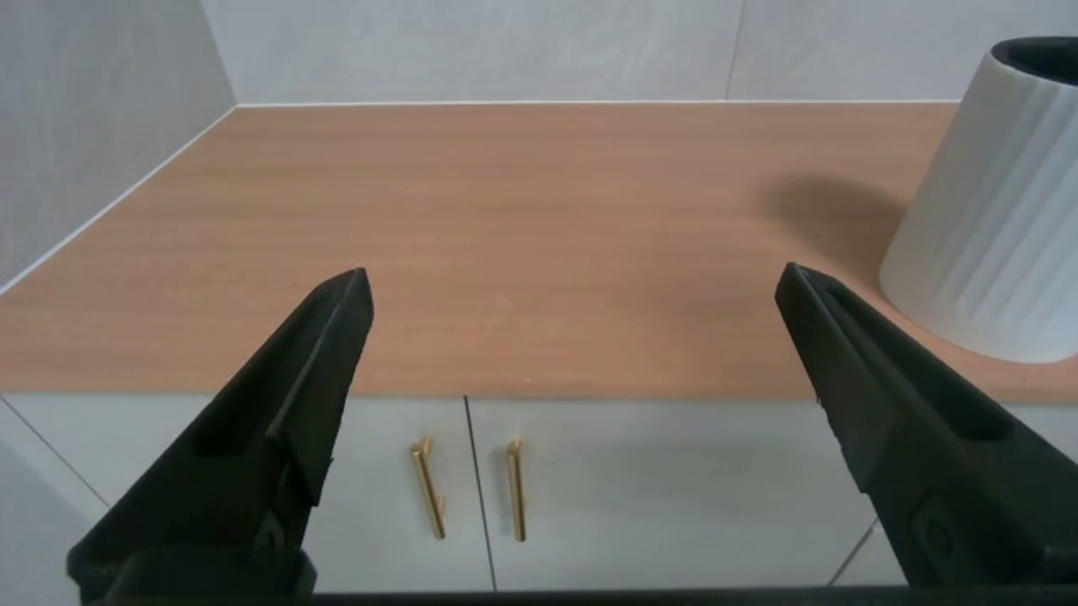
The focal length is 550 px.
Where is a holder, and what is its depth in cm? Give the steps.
Location: (994, 202)
Opposite edges: (978, 68), (978, 352)
Size in pixels = 352 - 68 = 284 px
True size ≈ 21.2 cm
Depth = focal length * true size / size in pixels = 550 * 21.2 / 284 = 41.1 cm
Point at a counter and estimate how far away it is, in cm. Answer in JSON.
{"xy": [539, 236], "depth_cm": 56.1}
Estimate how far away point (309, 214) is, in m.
0.599
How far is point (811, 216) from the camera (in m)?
0.594
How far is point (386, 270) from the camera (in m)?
0.514
